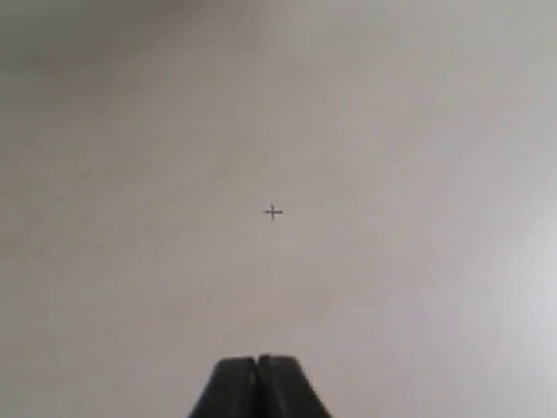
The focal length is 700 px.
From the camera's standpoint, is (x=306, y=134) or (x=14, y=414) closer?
(x=14, y=414)

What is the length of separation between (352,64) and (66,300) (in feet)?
0.738

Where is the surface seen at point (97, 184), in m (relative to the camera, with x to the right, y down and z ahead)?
(-0.080, -0.011, 0.307)

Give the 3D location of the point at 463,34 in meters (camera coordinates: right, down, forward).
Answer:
(0.121, -0.114, 0.471)

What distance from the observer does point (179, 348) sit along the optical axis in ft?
0.912

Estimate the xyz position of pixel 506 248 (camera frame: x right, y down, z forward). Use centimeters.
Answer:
(11.9, 2.1, 37.4)

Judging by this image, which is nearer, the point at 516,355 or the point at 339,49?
the point at 516,355

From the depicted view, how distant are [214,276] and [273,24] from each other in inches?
6.89

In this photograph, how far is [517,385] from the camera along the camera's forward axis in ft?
1.072

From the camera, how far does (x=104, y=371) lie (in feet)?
0.862

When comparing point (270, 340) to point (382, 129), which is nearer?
point (270, 340)

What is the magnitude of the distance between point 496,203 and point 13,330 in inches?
10.20

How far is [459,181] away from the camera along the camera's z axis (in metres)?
0.390

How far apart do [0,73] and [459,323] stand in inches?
9.59

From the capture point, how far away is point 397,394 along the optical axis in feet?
0.991

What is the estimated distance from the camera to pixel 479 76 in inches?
17.76

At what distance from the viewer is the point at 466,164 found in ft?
1.313

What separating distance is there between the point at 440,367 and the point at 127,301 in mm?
142

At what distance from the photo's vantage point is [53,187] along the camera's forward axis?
11.76 inches

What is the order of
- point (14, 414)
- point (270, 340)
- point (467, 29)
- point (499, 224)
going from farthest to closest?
point (467, 29) → point (499, 224) → point (270, 340) → point (14, 414)

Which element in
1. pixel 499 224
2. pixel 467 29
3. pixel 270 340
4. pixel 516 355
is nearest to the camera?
pixel 270 340

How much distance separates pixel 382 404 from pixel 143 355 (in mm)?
102

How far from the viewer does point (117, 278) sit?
0.937 ft
